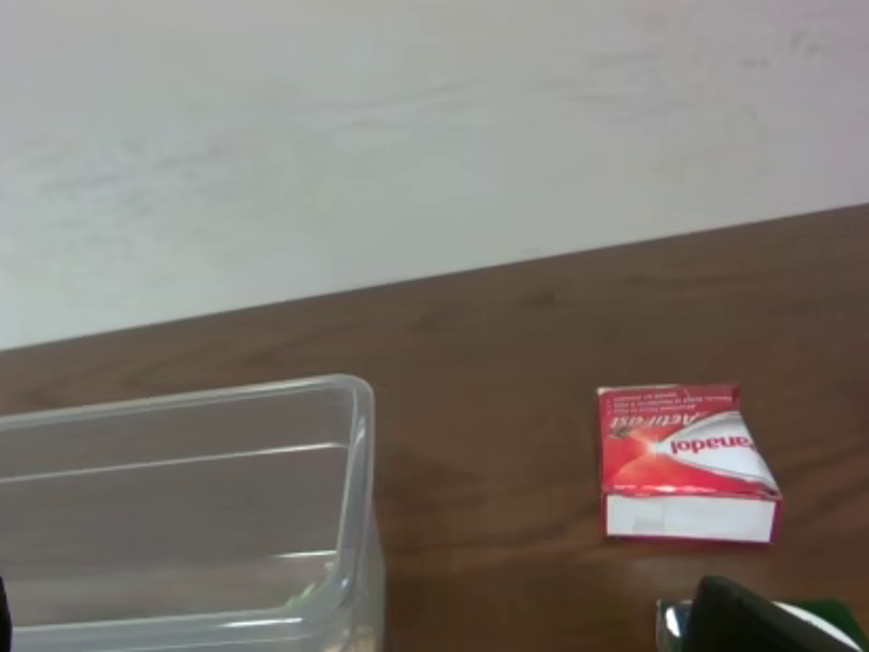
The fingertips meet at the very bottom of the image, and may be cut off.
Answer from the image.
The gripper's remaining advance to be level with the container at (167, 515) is 8 inches.
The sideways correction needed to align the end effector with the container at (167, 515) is 3 inches to the left.
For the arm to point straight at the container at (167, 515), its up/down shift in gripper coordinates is 5 inches down.
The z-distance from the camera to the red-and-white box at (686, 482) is 12 inches.
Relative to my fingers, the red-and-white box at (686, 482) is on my right.
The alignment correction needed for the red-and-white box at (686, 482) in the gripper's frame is 6 inches to the right and 4 inches down.
